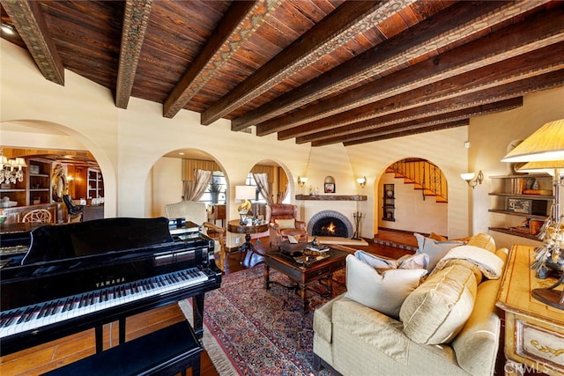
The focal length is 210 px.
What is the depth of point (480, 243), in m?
2.289
